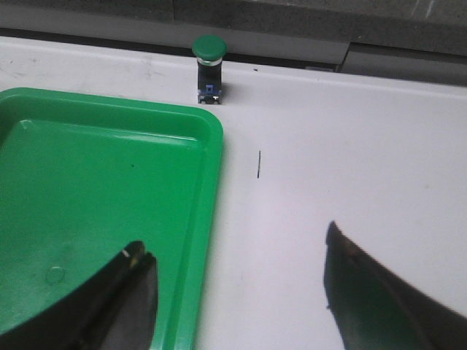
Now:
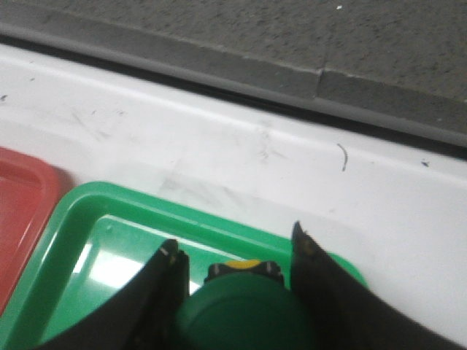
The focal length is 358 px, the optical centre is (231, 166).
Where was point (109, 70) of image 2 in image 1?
[22, 37]
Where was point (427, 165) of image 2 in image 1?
[257, 70]
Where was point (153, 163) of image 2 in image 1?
[62, 86]
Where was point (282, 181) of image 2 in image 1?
[163, 87]
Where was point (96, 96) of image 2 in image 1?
[12, 53]
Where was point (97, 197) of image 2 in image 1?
[17, 97]
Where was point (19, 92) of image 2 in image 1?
out of view
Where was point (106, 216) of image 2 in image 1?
[24, 119]
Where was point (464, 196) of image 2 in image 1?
[283, 83]
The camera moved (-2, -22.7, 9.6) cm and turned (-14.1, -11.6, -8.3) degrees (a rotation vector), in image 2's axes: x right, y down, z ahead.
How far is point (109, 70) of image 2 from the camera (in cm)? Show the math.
Same point in image 1: (22, 37)
Lens distortion: small
Corrected for the turn = (22, 37) rotated by (14.1, 11.6, 8.3) degrees = (117, -83)
Shift in y = -83 - 70 = -153 px
Pixels from centre = -83 - 166 = -249 px
Depth = (focal length · move down - pixels from centre · move ahead) / shift = (358 · (-22.7) - (-249) · 9.6) / (-153) = (-8126.6 - (-2390.4)) / (-153) = -5736.2 / (-153) = 37.5 cm
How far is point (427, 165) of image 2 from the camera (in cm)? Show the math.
Same point in image 1: (257, 70)
Lens distortion: small
Corrected for the turn = (257, 70) rotated by (14.1, 11.6, 8.3) degrees = (362, -29)
Shift in y = -29 - 165 = -194 px
Pixels from centre = -29 - 166 = -195 px
Depth = (focal length · move down - pixels from centre · move ahead) / shift = (358 · (-22.7) - (-195) · 9.6) / (-194) = (-8126.6 - (-1872)) / (-194) = -6254.6 / (-194) = 32.2 cm
